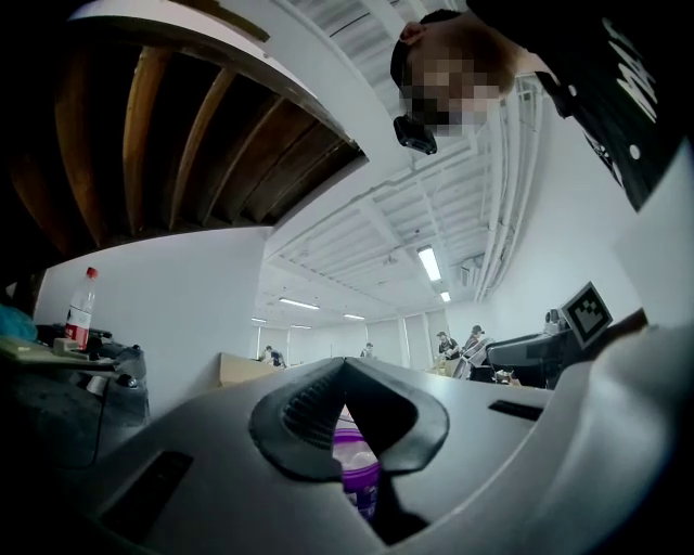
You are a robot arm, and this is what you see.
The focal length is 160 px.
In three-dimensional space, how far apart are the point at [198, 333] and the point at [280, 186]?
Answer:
Estimated: 1.32 metres.
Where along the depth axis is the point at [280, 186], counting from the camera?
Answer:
Roughly 1.19 metres.
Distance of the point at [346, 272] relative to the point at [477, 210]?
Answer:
It comes to 2.34 metres.
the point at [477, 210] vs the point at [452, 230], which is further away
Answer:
The farther one is the point at [452, 230].
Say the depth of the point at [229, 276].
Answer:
Somewhere near 1.30 metres.
